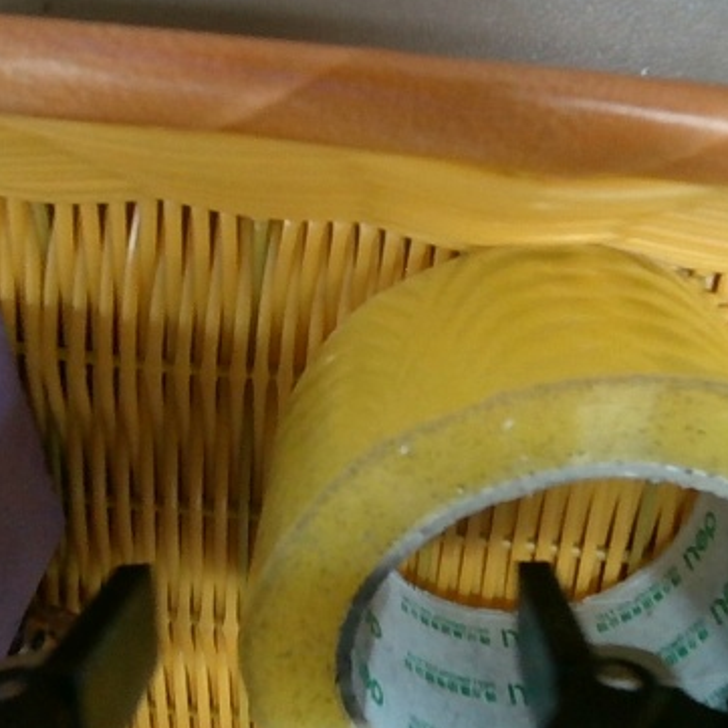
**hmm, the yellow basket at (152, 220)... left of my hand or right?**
left

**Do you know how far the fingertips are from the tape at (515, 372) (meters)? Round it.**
roughly 0.08 m

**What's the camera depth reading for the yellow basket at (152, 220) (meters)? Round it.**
roughly 0.15 m

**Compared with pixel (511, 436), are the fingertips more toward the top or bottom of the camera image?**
bottom

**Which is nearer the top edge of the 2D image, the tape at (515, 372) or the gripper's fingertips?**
the tape at (515, 372)

